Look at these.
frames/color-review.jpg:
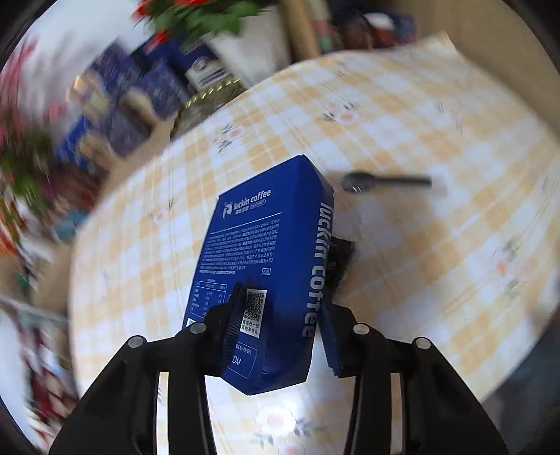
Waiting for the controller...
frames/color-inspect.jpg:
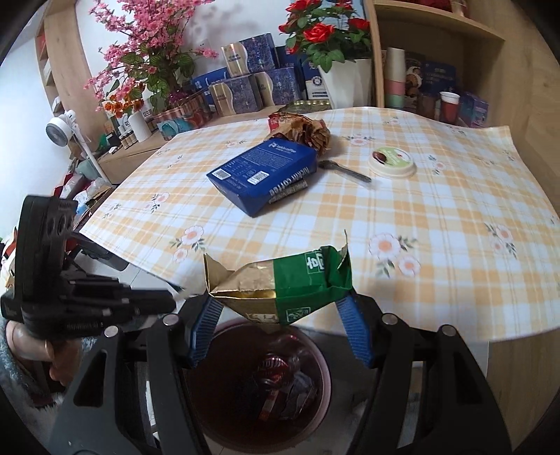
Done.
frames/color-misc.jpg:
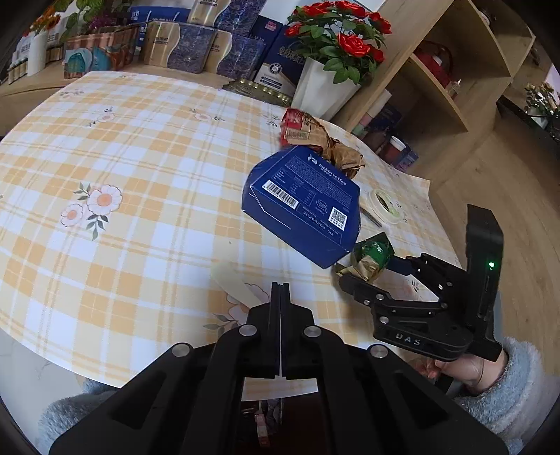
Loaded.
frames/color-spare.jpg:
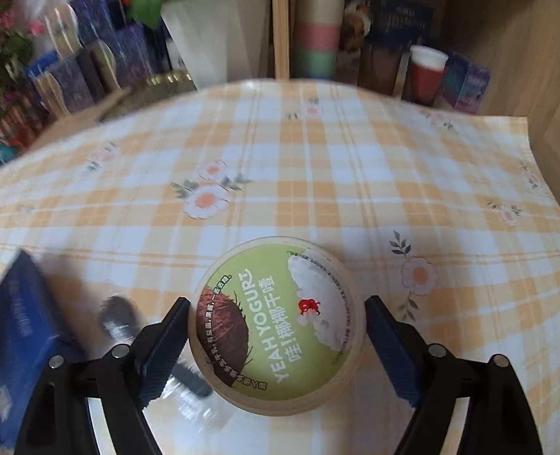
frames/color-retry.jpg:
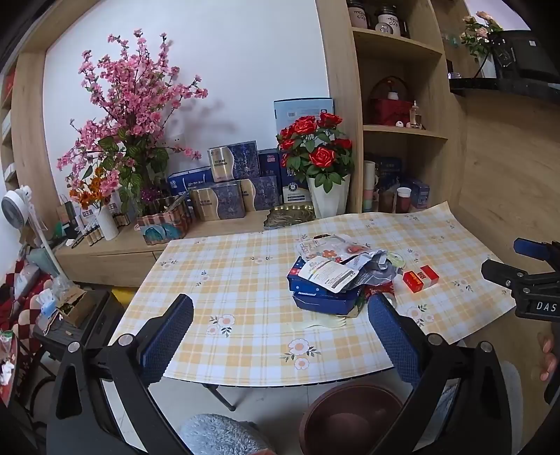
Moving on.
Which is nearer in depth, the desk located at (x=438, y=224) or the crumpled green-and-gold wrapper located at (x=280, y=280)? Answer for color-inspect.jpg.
The crumpled green-and-gold wrapper
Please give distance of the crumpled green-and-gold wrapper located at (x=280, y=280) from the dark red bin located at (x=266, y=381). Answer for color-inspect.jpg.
Around 0.472 m
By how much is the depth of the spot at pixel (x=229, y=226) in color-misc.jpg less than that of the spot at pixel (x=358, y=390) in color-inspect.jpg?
0.247 m
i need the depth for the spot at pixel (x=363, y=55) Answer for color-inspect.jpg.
Around 0.433 m
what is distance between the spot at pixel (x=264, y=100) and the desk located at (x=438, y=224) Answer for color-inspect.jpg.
Around 0.840 m
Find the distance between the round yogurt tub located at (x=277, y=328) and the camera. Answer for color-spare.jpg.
Around 0.100 m
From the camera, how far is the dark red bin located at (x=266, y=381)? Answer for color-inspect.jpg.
Around 0.412 m
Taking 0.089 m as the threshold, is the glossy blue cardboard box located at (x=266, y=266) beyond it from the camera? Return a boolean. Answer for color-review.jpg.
True
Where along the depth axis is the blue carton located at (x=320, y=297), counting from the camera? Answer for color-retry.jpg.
Around 0.403 m
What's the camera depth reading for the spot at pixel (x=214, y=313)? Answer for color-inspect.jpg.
Around 0.097 m
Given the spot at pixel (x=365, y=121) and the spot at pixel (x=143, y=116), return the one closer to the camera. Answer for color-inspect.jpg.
The spot at pixel (x=365, y=121)
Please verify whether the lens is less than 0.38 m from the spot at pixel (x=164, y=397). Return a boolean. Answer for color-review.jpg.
True
